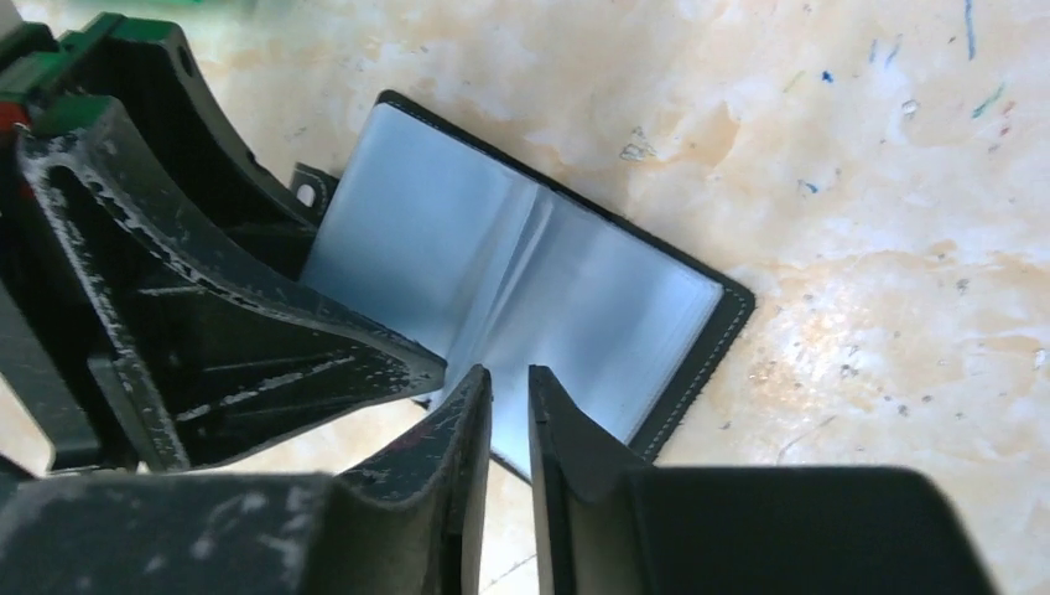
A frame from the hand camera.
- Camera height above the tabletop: 193 mm
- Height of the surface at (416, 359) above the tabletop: 43 mm
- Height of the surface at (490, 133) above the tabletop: 0 mm
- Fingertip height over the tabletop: 55 mm
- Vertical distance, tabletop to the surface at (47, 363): 114 mm
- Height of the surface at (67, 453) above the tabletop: 104 mm
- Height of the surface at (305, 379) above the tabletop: 64 mm
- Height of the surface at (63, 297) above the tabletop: 110 mm
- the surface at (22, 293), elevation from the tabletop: 119 mm
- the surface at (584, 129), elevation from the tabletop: 0 mm
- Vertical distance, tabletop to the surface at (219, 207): 67 mm
